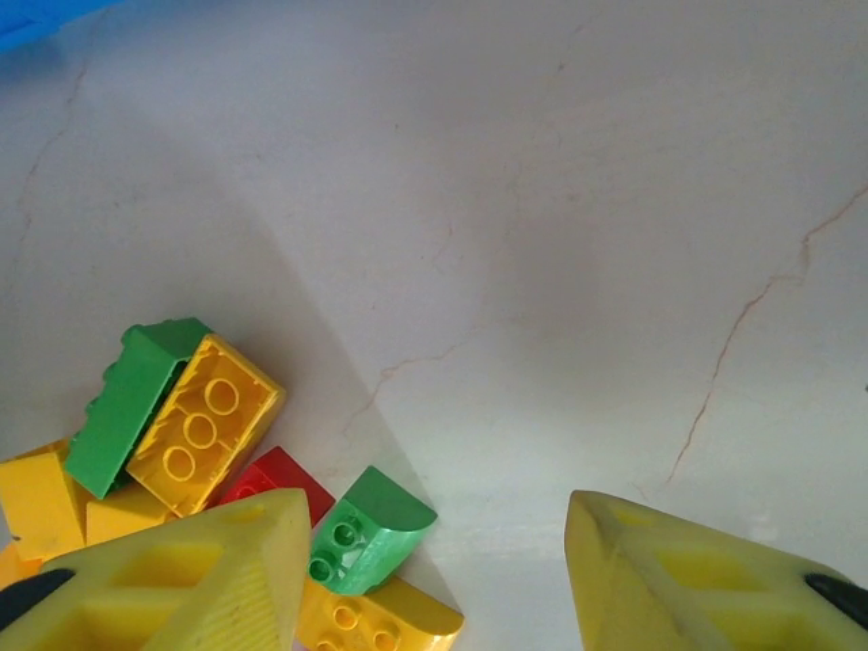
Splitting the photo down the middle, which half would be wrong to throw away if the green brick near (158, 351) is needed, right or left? left
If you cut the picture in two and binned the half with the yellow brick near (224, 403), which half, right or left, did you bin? left
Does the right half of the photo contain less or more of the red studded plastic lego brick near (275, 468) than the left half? less
